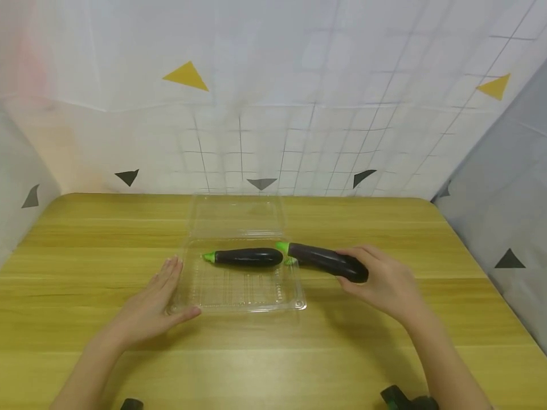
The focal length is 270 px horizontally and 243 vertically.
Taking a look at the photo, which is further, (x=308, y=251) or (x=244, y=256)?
(x=244, y=256)

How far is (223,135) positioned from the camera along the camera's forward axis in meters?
0.56

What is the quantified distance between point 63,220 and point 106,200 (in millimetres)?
104

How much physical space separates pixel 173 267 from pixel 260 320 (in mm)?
188

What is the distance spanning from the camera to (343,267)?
0.43 metres

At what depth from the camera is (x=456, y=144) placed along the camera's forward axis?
646mm

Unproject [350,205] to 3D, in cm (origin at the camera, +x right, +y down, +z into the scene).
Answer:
(20.7, 0.3, 73.9)

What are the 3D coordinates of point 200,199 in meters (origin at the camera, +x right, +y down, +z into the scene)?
(-0.193, -0.016, 0.703)

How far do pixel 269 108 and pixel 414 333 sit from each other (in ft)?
1.52

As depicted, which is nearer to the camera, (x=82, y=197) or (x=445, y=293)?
(x=445, y=293)

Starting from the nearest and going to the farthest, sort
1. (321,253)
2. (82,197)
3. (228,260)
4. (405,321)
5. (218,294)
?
(405,321) < (321,253) < (218,294) < (228,260) < (82,197)

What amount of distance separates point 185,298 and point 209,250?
12.0 centimetres

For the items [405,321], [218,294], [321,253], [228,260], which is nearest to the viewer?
[405,321]

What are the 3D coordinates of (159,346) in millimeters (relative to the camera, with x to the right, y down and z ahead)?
(-188, 257, 433)

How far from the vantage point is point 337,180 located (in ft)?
2.34

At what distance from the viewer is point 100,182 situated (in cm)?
63.9

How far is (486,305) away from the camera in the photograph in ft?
1.77

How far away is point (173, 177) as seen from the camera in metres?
0.66

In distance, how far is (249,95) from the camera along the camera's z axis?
49.7 centimetres

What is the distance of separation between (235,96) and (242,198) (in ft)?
1.04

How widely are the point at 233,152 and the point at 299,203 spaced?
0.757ft

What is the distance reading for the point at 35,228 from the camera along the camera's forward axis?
0.58 metres

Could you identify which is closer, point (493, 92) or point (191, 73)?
point (191, 73)
